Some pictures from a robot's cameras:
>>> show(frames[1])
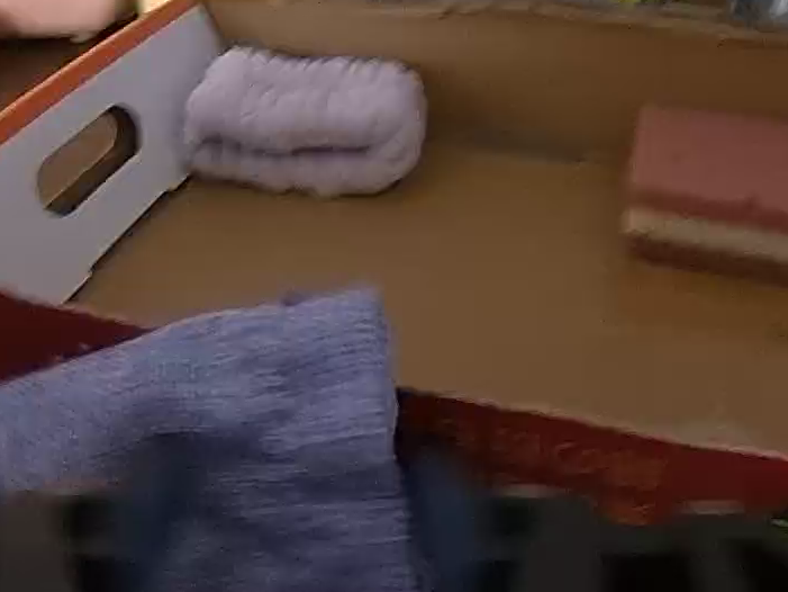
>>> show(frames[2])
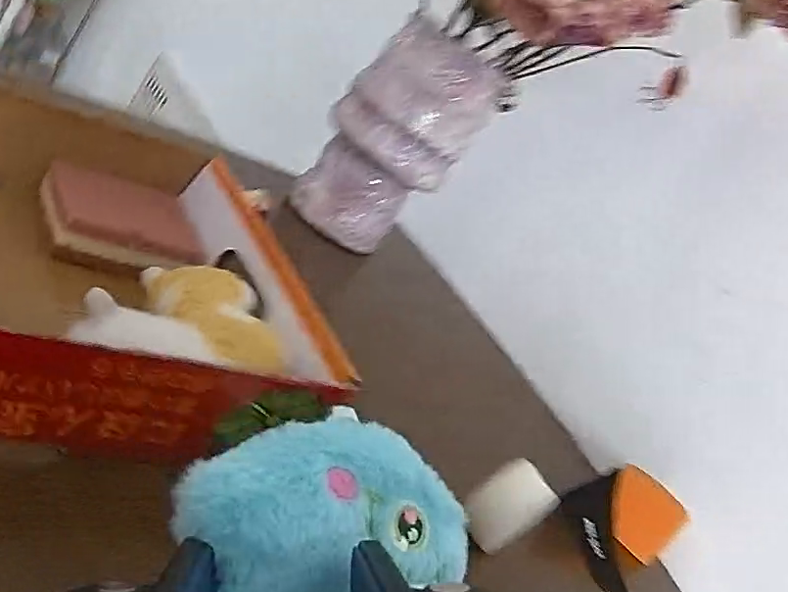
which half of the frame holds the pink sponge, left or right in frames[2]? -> Left.
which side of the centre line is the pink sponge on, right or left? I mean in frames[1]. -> Right.
